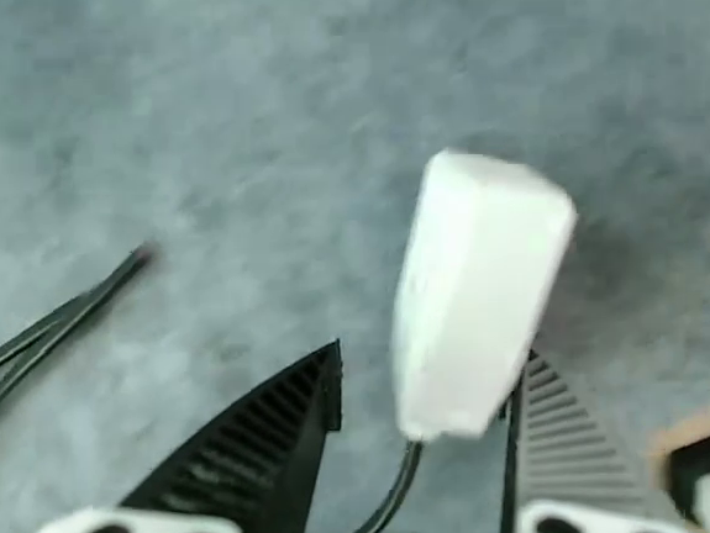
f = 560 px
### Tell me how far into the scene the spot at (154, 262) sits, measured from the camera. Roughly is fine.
138 mm

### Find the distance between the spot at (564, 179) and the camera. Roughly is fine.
110 mm

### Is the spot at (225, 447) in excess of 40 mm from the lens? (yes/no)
yes

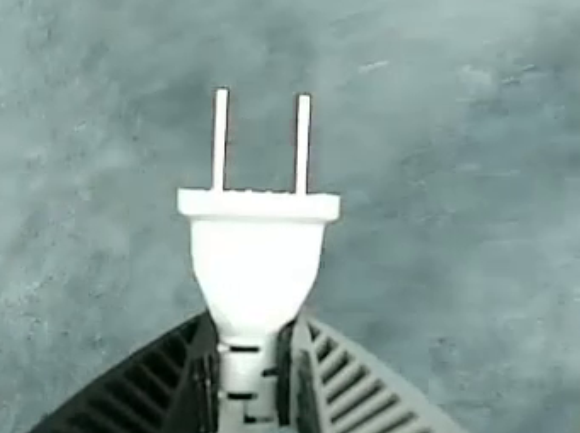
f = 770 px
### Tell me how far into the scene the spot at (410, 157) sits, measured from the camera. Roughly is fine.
207 mm

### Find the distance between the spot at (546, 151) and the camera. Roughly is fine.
204 mm

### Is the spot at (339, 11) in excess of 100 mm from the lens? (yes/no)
yes

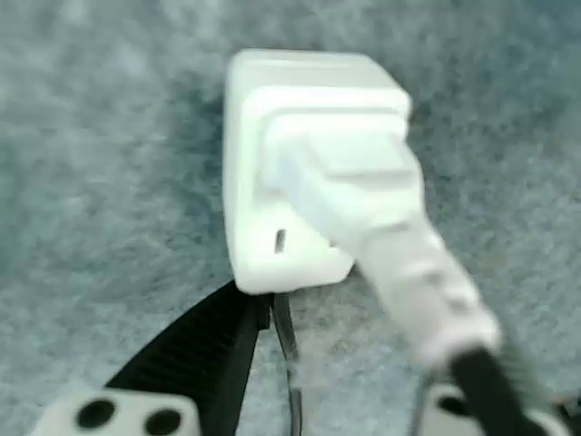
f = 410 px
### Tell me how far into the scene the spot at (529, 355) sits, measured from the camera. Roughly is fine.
167 mm

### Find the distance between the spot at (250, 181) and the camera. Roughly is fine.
71 mm

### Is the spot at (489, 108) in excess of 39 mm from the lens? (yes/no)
yes

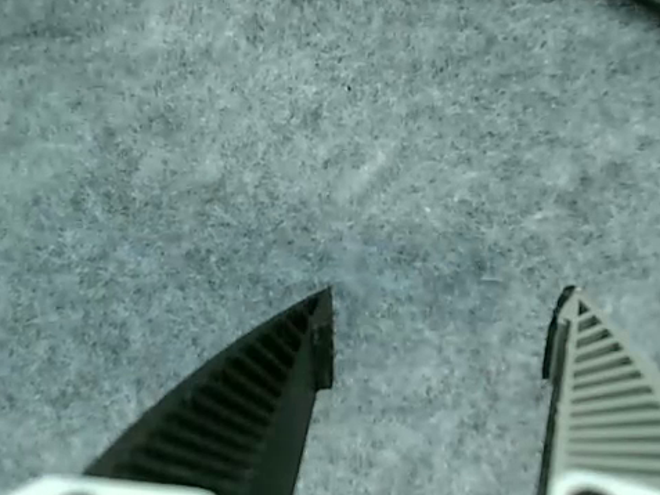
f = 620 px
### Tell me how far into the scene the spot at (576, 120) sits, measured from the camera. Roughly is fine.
134 mm

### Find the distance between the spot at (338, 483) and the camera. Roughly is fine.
147 mm

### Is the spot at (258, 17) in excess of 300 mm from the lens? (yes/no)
no

